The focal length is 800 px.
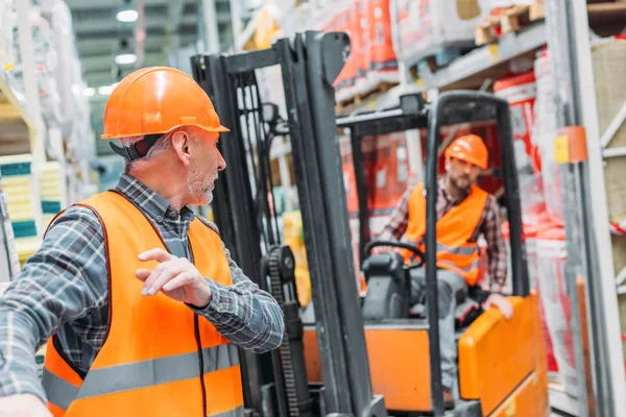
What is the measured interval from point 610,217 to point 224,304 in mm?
3557

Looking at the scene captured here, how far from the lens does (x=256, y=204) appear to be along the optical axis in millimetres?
3535

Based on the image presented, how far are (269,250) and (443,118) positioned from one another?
1182mm

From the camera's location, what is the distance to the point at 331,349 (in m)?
3.29

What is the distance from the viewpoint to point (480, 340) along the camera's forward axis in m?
3.93

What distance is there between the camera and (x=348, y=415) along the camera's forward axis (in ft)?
10.7

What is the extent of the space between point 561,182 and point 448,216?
0.95m

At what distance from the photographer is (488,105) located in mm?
4566

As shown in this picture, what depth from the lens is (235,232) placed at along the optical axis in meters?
3.46

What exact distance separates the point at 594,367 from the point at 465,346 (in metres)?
1.38

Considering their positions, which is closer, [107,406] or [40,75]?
[107,406]

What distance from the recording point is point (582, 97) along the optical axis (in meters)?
4.67

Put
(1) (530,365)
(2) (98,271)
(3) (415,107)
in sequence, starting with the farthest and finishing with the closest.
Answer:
(1) (530,365), (3) (415,107), (2) (98,271)

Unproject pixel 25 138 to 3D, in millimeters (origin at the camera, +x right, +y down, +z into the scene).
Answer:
(-1244, -305, 3441)

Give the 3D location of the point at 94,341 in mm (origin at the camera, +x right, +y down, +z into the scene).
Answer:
(-471, 287, 1714)

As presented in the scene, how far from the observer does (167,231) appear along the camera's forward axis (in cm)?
194

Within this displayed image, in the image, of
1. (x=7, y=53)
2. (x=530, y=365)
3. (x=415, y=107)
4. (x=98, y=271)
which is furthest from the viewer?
(x=530, y=365)

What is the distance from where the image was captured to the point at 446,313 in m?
4.00

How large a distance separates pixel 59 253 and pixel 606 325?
3900 millimetres

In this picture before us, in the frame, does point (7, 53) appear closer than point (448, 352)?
Yes

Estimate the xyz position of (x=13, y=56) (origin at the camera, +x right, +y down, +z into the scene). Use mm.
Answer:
(-1322, -669, 3506)

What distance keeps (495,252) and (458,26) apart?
242 centimetres
